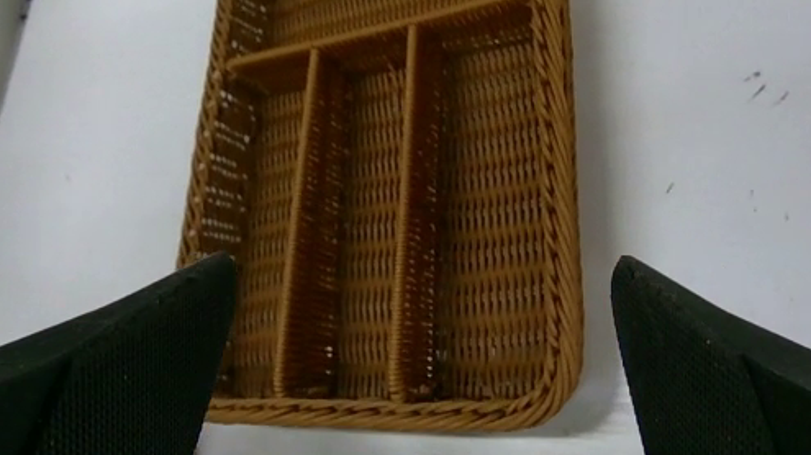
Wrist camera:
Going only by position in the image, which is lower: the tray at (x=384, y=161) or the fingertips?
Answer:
the fingertips
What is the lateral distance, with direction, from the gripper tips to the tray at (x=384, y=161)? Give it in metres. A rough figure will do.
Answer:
left 0.04 metres
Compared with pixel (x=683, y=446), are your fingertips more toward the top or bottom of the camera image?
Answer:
top
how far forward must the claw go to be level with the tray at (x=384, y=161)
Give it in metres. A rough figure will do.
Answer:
0.25 metres
